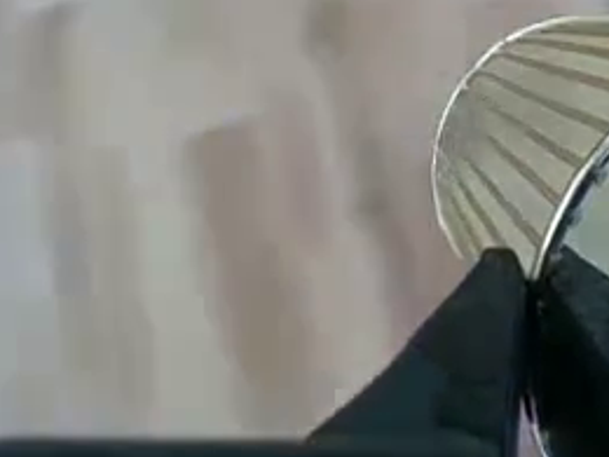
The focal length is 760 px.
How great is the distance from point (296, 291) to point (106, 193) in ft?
0.422

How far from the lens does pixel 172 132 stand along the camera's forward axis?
0.461m

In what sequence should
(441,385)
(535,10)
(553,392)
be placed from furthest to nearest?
(535,10) → (553,392) → (441,385)

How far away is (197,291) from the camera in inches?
17.60

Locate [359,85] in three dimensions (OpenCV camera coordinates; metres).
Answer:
(0.031, -0.080, 0.427)

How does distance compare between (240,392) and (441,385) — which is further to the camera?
(240,392)

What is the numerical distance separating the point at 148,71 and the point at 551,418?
414 mm

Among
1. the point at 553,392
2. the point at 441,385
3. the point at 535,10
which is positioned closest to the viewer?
the point at 441,385

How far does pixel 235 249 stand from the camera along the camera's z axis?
0.442 metres

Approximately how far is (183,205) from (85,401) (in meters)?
0.120

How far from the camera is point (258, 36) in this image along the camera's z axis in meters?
0.450

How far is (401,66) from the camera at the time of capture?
0.419 metres

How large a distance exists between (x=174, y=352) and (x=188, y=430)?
4.2cm

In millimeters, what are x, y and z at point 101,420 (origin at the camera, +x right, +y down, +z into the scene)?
(-107, 104, 460)

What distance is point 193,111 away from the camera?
1.504 ft

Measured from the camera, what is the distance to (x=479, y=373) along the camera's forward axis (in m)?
0.068

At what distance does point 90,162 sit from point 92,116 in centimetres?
2.8

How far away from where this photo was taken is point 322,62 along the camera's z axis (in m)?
0.437

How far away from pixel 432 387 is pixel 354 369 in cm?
35.5

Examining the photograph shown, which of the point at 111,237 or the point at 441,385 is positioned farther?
the point at 111,237

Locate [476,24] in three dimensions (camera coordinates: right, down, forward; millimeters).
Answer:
(95, -113, 407)

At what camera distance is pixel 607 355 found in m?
0.069
